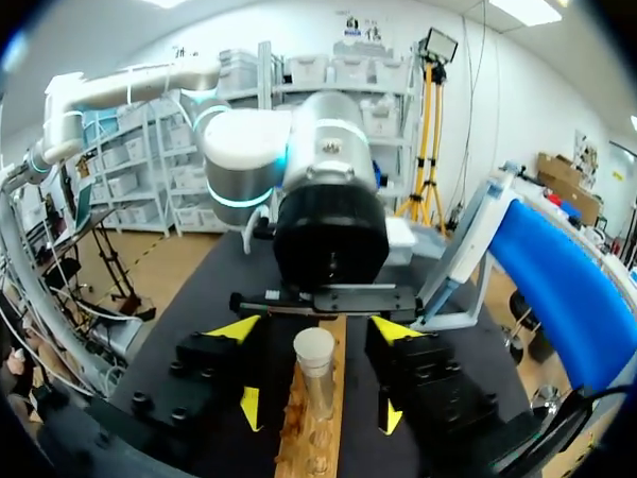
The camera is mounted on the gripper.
Is the spot at (459,345) nearer the camera than the spot at (420,164), or is it the reverse? Tell me briefly. Answer: The spot at (459,345) is in front.
Estimate, in the real 3D scene, the distance from the spot at (441,188) to the spot at (209,181). Tell me briefly. Answer: It's about 248 cm.
Give me the direct distance from the spot at (485,150) to the spot at (420,164). Tell me briefly. Answer: My estimate is 131 cm.
Not the pixel distance, the real one: how far is the spot at (355,379) from the spot at (419,172)? Tell me briefly. Answer: ~159 cm
Need depth of the spot at (419,172) from the camera. Tell me briefly. Answer: Close to 151 cm.
Identify the one closer to the camera: the spot at (355,379) or the spot at (441,188). Tell me briefly. Answer: It looks like the spot at (355,379) is nearer.
